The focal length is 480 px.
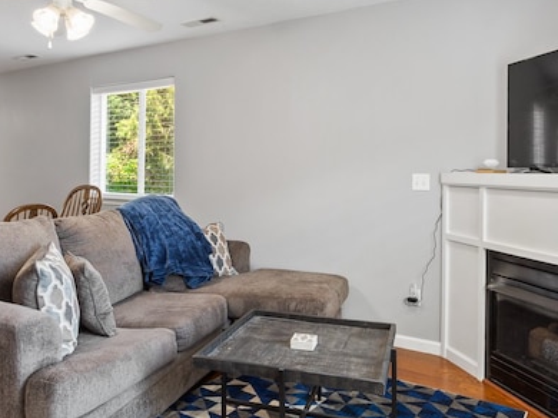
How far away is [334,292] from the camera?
317 centimetres

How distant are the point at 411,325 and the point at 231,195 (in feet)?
5.86

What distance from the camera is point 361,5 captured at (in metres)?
3.35

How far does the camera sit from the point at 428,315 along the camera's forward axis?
11.0ft

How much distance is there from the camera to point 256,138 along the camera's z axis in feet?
13.0

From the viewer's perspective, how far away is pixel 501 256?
2.75m

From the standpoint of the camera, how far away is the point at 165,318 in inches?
101

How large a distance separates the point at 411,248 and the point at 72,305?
2203mm

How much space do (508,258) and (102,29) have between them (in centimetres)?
358

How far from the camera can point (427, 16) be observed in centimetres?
316

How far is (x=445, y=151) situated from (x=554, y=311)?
3.94ft

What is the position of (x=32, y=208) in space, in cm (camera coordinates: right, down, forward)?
(-208, -2, 405)

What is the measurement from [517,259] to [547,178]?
1.66ft

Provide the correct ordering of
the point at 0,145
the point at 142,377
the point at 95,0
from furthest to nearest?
the point at 0,145 > the point at 95,0 > the point at 142,377

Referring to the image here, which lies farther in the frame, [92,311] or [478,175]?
[478,175]

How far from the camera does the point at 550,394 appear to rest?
2464 millimetres

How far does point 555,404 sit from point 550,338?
306mm

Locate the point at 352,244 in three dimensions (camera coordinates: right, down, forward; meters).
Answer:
(0.55, 0.25, 3.57)

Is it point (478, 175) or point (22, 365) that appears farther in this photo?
point (478, 175)

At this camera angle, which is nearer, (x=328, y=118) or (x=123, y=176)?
(x=328, y=118)

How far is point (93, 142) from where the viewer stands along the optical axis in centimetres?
502

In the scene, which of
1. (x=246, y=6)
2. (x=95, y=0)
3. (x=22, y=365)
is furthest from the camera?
(x=246, y=6)

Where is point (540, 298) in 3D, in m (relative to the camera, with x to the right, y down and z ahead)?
(1.35, 0.46, 2.51)
